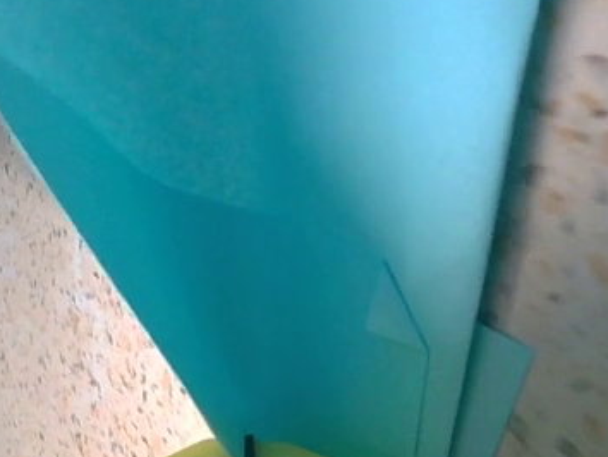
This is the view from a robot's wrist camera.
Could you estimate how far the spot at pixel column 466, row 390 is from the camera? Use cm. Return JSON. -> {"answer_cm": 7.9}
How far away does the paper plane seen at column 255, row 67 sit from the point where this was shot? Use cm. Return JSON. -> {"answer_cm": 9.1}
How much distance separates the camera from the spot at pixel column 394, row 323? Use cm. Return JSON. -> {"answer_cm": 8.3}
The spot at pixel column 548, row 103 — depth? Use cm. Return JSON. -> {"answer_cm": 7.1}
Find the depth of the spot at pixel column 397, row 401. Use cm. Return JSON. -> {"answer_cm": 8.4}
